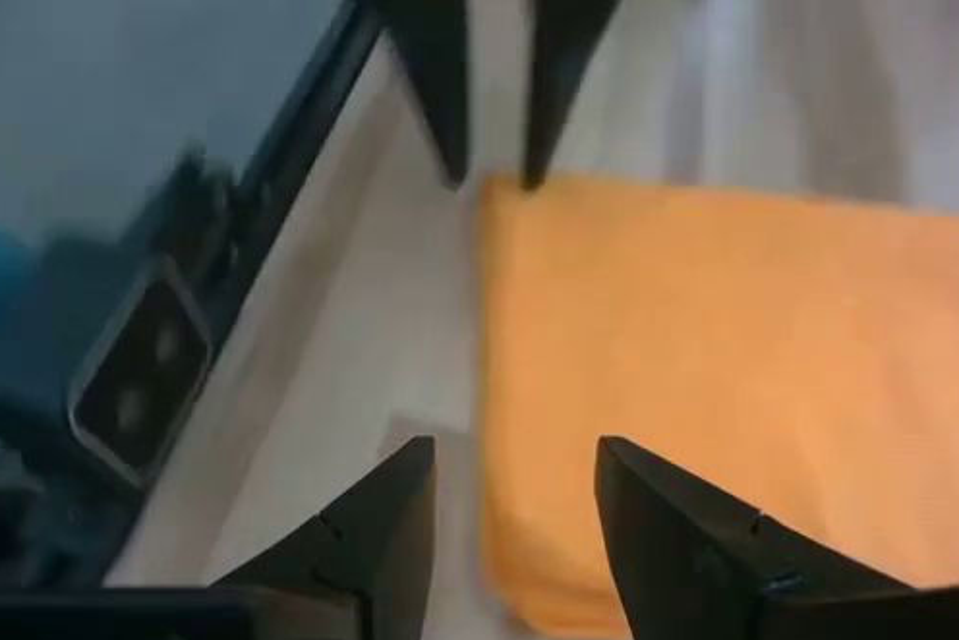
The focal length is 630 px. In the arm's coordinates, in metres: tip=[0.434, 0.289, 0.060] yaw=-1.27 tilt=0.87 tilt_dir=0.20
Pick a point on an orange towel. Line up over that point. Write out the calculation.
Orange towel: at (816, 345)
Spot straight below the gripper: (462, 545)
Error right in the image ≈ 0.126 m
Error up in the image ≈ 0.072 m
Image right, in the arm's axes = (cos(yaw), sin(yaw)) = (cos(-1.27), sin(-1.27)) = (0.296, -0.955)
Image up, in the arm's axes = (-sin(yaw), cos(yaw)) = (0.955, 0.296)
Move = error right × image right + error up × image up = 0.126 × (0.296, -0.955) + 0.072 × (0.955, 0.296) = (0.106, -0.099) m
Target = tip + move = (0.434, 0.289) + (0.106, -0.099) = (0.540, 0.190) m
Distance to move = √(0.106² + (-0.099)²) = 0.145 m
Already lined up (within 0.02 m)? 0.145 ≥ 0.02, so no
